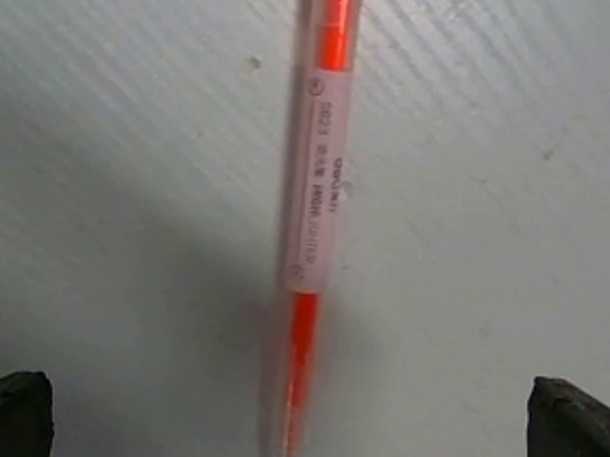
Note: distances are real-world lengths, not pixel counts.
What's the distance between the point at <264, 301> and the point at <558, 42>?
Around 0.088 m, point to point.
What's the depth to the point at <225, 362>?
0.197 m, roughly.
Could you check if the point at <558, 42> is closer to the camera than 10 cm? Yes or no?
No.
